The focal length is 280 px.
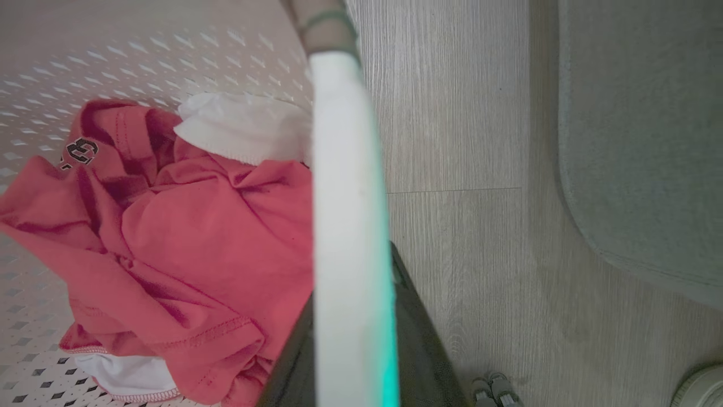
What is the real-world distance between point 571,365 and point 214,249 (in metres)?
0.433

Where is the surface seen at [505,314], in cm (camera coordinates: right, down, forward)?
(18.7, 14.6, 35.2)

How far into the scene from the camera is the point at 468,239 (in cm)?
36.0

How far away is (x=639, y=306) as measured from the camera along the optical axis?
0.329m

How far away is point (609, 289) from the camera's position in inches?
13.08

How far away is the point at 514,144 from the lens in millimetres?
349

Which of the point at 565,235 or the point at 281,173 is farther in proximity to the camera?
the point at 565,235

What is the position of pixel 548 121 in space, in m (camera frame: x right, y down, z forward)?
(0.232, -0.098, 0.336)

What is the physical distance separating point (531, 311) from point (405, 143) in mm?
270

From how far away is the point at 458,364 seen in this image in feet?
1.193

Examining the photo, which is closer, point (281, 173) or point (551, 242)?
point (281, 173)

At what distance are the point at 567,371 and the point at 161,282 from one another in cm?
45.0

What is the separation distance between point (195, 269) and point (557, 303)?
1.304 feet

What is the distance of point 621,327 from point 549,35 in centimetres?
37.2

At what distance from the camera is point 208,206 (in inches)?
6.19

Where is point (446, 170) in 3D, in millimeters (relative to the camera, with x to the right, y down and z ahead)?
(113, -39, 363)

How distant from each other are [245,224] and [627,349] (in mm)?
465

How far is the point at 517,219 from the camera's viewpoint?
1.143 feet

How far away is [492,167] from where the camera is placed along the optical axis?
353mm

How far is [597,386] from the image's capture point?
1.083 ft
